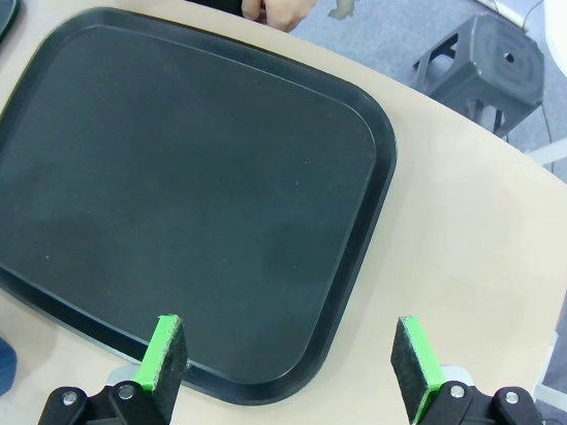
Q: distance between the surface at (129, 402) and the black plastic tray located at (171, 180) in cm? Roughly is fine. Around 22 cm.
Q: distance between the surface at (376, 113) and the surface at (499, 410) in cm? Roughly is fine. Around 25 cm.
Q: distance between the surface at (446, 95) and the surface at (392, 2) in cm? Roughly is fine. Around 61 cm.
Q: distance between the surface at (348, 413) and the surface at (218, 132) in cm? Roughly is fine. Around 25 cm.
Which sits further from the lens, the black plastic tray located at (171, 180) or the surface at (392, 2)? The surface at (392, 2).
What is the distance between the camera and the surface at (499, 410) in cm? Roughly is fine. Around 8 cm.
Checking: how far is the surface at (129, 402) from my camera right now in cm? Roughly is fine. Around 9 cm.
